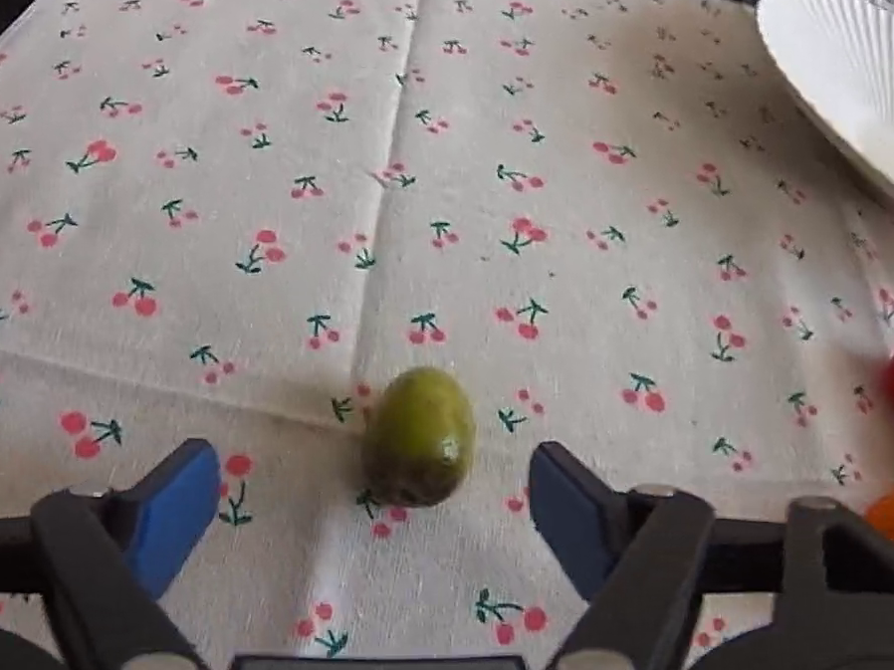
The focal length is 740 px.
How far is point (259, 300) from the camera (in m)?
0.22
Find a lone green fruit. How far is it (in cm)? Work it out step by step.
Position in the image: (419, 448)
Endpoints: (418, 366), (418, 507)
Size in pixels = 507 - 366 = 141 px
Actual size ≈ 3.5 cm
Distance = focal length · actual size / size in pixels = 740 · 3.5 / 141 = 18.4 cm
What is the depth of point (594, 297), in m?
0.23
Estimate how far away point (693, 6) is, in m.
0.38
